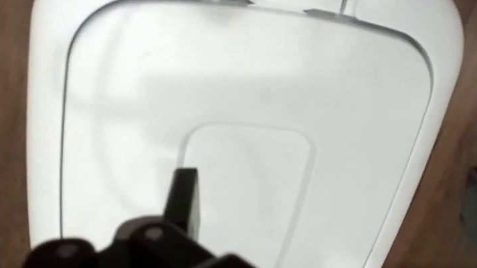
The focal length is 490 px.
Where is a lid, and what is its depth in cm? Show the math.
Location: (269, 97)
Edges: (64, 96), (402, 173)
Size in pixels = √((402 - 64)² + (173 - 96)²) = 347 px
Physical size ≈ 26.7 cm
Depth = focal length · physical size / size in pixels = 490 · 26.7 / 347 = 37.7 cm
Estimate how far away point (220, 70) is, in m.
0.327
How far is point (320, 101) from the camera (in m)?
0.353
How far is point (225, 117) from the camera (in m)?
0.346
